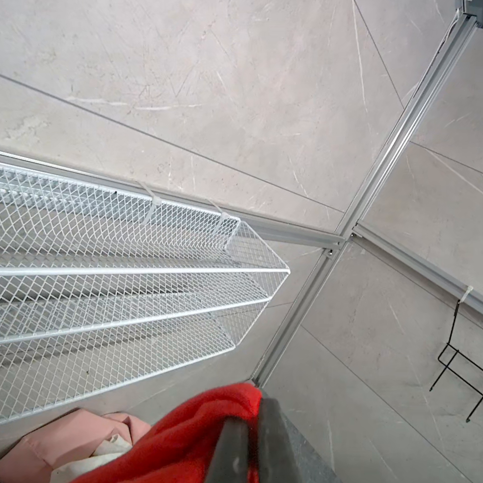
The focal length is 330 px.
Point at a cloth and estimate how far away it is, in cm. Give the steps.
Location: (64, 442)
Edges: (56, 420), (76, 460)
Apparent span = sqrt((76 - 56)^2 + (460 - 420)^2) = 45 px
Actual span: about 5.4 cm
Depth = focal length * actual span / apparent span = 330 * 5.4 / 45 = 39.6 cm
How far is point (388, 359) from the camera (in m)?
0.75
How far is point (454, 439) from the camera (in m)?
0.67
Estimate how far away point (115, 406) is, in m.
0.52
